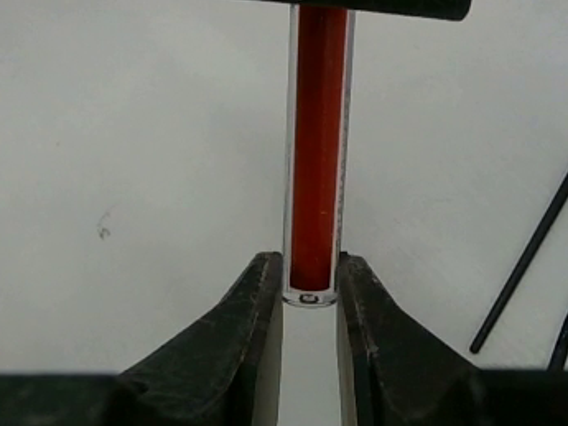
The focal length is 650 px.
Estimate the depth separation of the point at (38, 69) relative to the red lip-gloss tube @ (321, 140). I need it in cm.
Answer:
33.4 centimetres
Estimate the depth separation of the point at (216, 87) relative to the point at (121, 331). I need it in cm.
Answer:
6.4 centimetres
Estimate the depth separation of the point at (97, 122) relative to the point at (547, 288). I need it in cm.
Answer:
13.3 centimetres
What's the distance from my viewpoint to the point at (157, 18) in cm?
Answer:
46.1 centimetres
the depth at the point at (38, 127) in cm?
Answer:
44.0 centimetres
